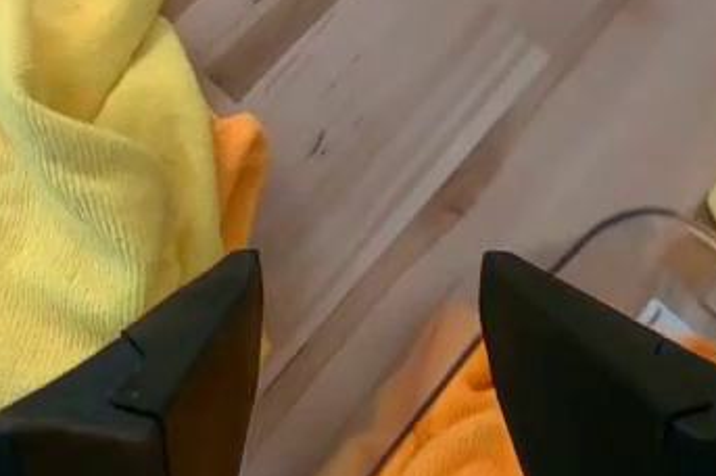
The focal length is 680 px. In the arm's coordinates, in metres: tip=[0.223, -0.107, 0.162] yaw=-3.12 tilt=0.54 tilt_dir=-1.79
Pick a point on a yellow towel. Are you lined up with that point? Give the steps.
Yellow towel: pixel (3, 120)
Going straight down, the gripper lands at: (284, 289)
Error right in the picture ≈ -0.091 m
Error up in the picture ≈ 0.050 m
Picture right, in the arm's axes = (cos(yaw), sin(yaw)) = (cos(-3.12), sin(-3.12)) = (-1.000, -0.022)
Picture up, in the arm's axes = (-sin(yaw), cos(yaw)) = (0.022, -1.000)
Move = error right × picture right + error up × picture up = -0.091 × (-1.000, -0.022) + 0.050 × (0.022, -1.000) = (0.092, -0.048) m
New position = tip + move = (0.223, -0.107) + (0.092, -0.048) = (0.315, -0.155) m
Length of the move = √(0.092² + (-0.048)²) = 0.104 m
Lined up (within 0.02 m)? 0.104 ≥ 0.02, so no
